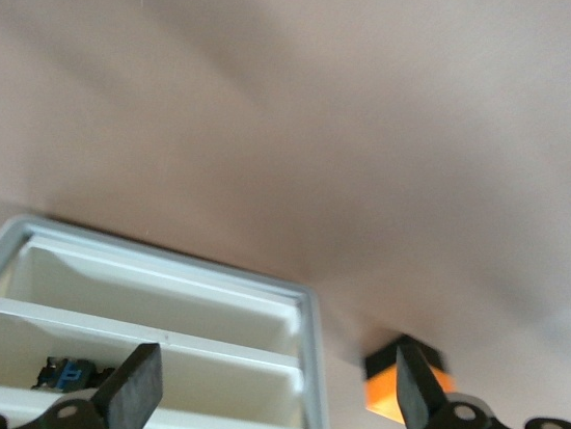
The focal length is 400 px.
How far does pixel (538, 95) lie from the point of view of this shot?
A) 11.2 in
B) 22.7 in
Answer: A)
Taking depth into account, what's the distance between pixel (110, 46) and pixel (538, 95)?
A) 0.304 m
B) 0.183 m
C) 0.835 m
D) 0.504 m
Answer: A)
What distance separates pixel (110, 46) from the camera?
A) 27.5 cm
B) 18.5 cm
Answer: A)
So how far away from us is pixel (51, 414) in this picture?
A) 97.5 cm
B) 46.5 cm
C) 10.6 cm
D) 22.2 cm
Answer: C)
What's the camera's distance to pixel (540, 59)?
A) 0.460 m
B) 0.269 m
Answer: B)
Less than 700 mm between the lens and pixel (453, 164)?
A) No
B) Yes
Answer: B)
